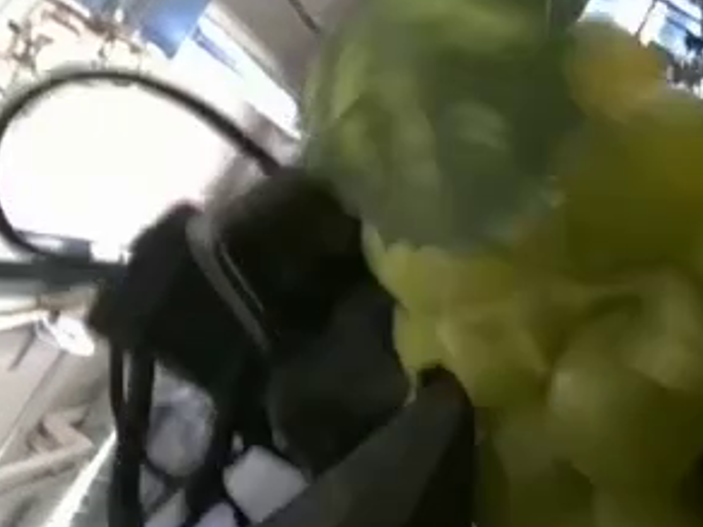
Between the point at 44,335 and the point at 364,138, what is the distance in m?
4.447

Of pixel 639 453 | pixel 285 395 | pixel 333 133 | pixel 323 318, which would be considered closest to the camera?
pixel 639 453

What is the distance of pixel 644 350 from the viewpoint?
2.95 inches

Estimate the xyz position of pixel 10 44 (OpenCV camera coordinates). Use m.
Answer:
(-1.064, -0.703, 2.754)

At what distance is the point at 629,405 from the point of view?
7.5 cm

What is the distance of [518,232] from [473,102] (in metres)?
0.016

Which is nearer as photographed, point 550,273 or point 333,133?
point 550,273

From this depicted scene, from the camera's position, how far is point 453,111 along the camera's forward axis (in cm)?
8.8

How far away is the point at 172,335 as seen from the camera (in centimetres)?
27.6

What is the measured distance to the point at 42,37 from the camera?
2.815m

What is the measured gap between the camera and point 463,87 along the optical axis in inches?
3.46

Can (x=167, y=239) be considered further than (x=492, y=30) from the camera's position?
Yes

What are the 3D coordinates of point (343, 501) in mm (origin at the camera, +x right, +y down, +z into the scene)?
(0, 21, 69)

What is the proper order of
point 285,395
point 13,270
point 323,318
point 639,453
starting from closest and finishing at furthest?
point 639,453, point 285,395, point 323,318, point 13,270

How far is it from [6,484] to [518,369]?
481.6 centimetres

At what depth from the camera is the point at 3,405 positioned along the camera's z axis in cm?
426.3

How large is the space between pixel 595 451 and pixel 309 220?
0.168m

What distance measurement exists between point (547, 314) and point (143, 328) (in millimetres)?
212

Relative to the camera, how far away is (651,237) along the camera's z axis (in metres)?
0.078

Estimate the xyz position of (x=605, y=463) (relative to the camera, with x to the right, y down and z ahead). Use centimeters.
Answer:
(2.6, 2.1, 7.7)

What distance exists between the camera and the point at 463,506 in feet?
0.284

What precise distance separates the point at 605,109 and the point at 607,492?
0.041 meters

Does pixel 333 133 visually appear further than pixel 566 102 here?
Yes
